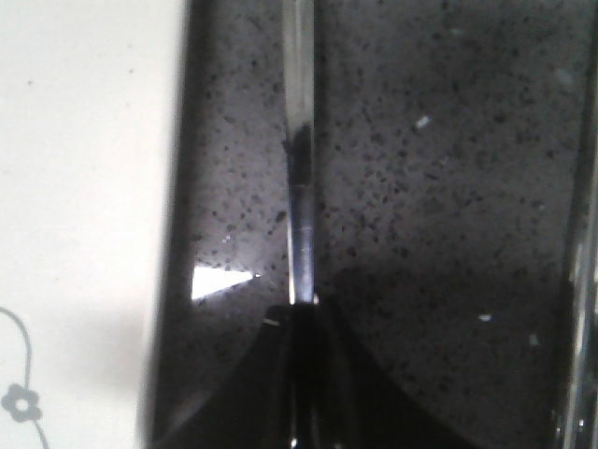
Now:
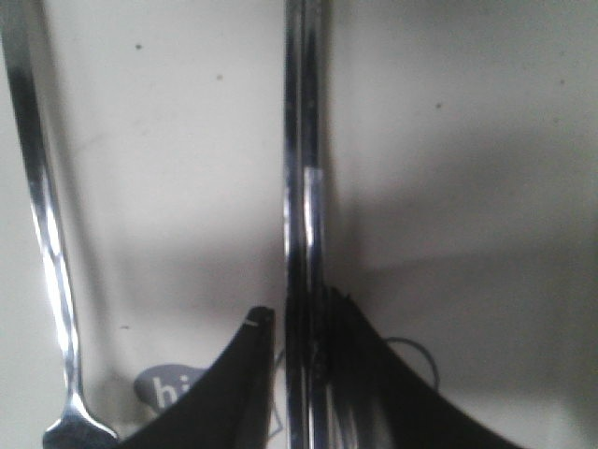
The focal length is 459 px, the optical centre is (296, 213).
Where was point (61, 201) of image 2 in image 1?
out of view
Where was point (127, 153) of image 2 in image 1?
out of view
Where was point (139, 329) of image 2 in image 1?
out of view
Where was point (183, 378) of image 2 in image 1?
out of view
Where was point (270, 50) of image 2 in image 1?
out of view
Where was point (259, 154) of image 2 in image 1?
out of view
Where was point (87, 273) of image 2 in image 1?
out of view
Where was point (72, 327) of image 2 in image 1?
out of view
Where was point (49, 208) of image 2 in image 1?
out of view
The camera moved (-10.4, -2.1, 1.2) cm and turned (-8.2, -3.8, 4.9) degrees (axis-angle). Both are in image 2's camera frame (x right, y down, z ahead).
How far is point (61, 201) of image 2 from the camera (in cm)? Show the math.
In image 1: out of view, so can't triangulate
Depth by eye: about 13.1 cm
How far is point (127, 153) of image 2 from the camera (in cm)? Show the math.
In image 1: out of view, so can't triangulate
Depth by eye: about 12.6 cm
